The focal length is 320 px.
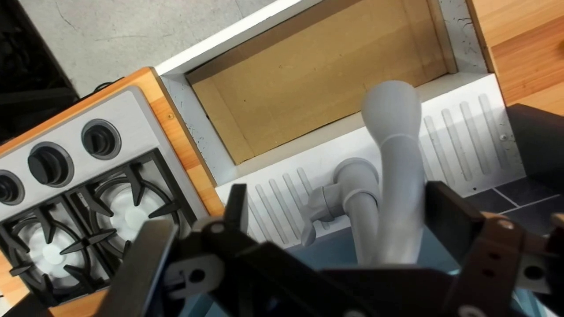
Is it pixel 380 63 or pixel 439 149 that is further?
pixel 380 63

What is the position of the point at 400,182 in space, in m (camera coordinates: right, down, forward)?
(0.059, 0.011, 0.159)

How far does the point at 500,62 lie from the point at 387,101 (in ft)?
0.673

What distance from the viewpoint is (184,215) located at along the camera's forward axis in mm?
386

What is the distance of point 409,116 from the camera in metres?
0.187

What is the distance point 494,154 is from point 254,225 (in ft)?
0.934

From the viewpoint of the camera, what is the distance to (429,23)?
39.8cm

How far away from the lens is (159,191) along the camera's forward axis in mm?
381

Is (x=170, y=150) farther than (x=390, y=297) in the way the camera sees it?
Yes

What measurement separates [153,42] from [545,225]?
984 mm

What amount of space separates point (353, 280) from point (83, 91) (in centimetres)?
115.6

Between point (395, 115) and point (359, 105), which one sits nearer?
point (395, 115)

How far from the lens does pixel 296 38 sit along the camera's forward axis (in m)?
0.422

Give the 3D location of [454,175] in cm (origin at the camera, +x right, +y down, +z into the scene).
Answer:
(19.3, 1.8, 36.0)

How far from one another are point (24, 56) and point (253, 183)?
0.903 meters

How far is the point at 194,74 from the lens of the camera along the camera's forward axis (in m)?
0.447

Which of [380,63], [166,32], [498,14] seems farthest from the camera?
[166,32]

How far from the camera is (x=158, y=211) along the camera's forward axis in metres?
0.386

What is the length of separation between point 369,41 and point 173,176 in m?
0.299

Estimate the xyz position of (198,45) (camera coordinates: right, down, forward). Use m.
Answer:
(-0.094, -0.130, 0.369)

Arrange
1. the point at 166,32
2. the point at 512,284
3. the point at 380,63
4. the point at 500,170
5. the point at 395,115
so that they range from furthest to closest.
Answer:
1. the point at 166,32
2. the point at 380,63
3. the point at 500,170
4. the point at 395,115
5. the point at 512,284

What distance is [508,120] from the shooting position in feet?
1.093

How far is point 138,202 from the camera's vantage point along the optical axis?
0.383 metres
